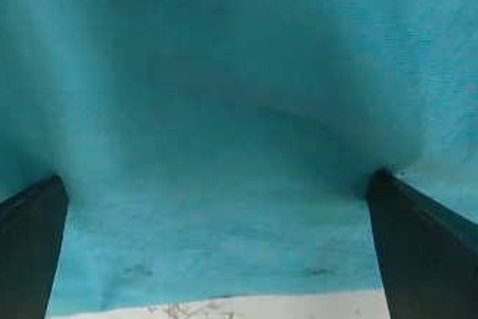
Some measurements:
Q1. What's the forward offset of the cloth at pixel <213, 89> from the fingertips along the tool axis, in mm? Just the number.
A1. 8

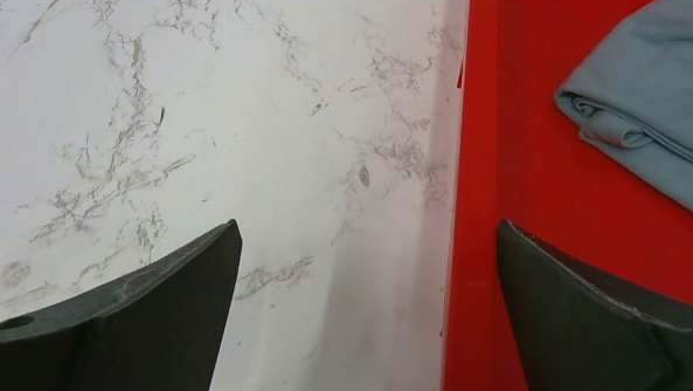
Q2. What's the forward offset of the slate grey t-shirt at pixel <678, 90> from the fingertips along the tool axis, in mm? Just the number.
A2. 116

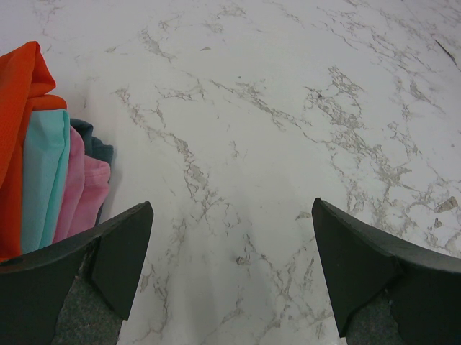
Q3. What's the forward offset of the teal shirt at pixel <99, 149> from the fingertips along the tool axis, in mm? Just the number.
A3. 87

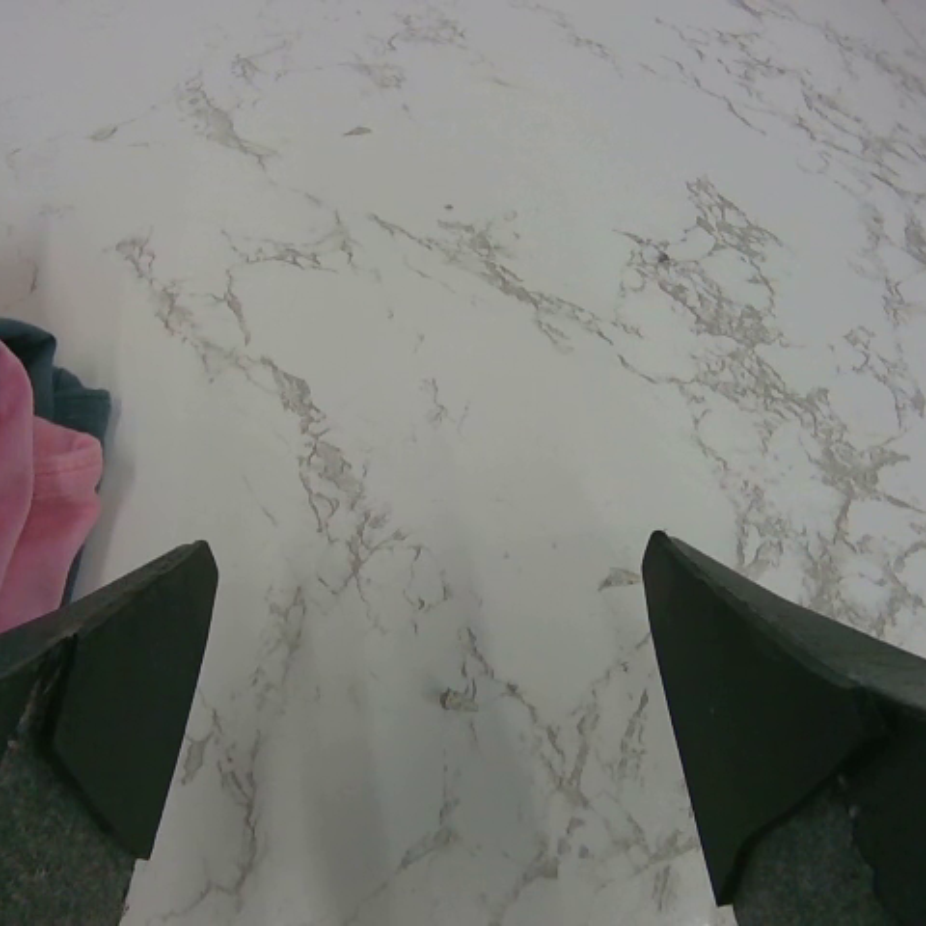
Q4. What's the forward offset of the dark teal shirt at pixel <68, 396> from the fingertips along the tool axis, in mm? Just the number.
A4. 89

